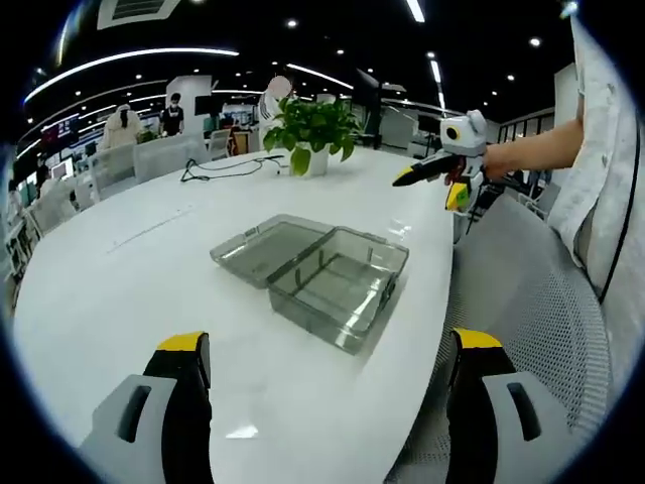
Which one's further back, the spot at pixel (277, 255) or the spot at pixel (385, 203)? The spot at pixel (385, 203).
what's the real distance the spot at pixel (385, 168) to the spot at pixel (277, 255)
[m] Approx. 0.917 m.
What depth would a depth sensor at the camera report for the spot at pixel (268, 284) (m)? Approx. 0.210 m.
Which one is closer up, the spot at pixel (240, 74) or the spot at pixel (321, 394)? The spot at pixel (321, 394).
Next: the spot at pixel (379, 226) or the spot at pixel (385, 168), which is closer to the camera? The spot at pixel (379, 226).
